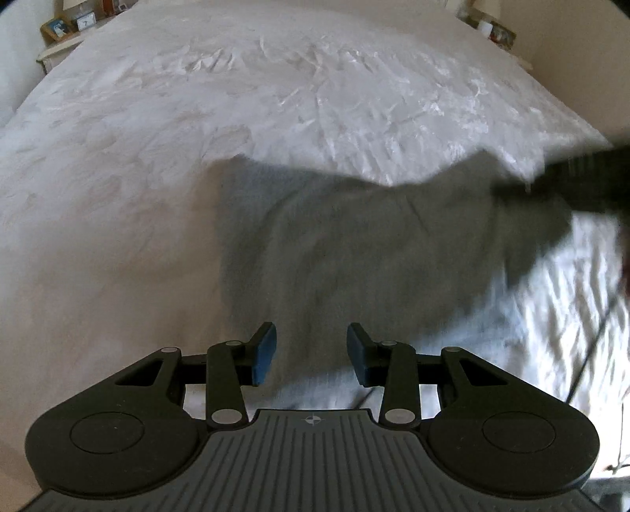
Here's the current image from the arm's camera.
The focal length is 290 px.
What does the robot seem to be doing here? It seems to be handling or folding a piece of cloth laid out on a bed.
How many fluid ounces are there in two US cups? There are 16 US fluid ounces in two US cups.
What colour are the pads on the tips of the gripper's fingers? The pads on the gripper's fingertips are blue.
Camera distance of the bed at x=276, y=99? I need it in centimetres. 39.5
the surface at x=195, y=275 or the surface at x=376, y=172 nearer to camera surface at x=195, y=275
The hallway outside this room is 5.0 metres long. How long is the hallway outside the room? The hallway is 5.0 metres long.
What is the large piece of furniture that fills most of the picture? A bed
